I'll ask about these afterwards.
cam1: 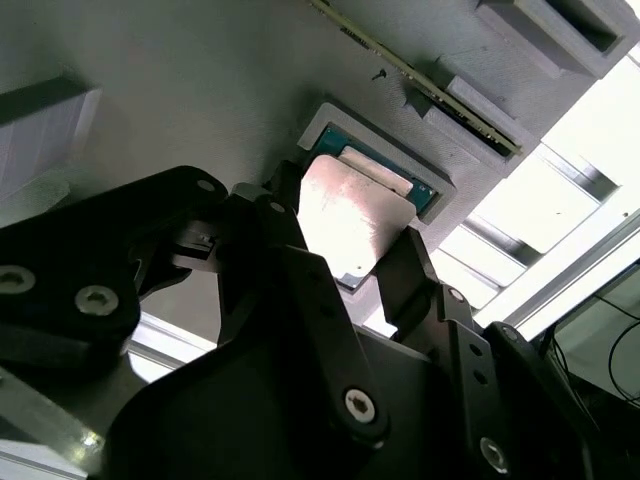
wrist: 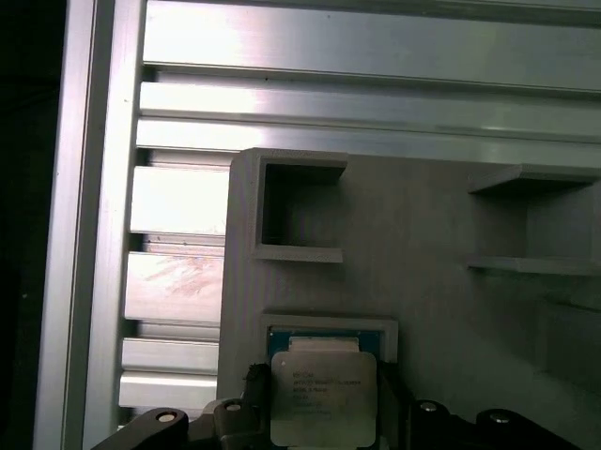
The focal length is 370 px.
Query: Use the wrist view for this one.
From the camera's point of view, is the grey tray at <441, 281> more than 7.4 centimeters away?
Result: yes
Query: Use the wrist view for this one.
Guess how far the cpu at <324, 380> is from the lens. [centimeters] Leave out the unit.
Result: 14.5
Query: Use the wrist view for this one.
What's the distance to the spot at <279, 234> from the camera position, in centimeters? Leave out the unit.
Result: 16.4
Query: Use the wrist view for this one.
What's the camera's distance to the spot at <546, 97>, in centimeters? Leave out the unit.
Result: 17.6
